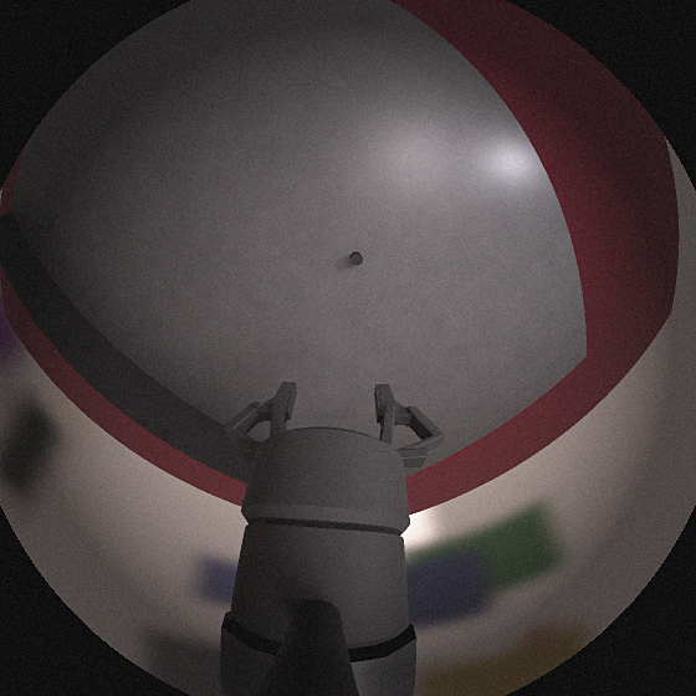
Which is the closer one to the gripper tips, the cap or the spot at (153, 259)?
The cap.
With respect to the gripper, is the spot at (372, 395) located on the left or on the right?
Right.
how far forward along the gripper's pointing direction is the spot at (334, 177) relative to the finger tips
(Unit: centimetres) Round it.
Around 24 cm.
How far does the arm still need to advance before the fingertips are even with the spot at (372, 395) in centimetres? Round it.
Around 25 cm.
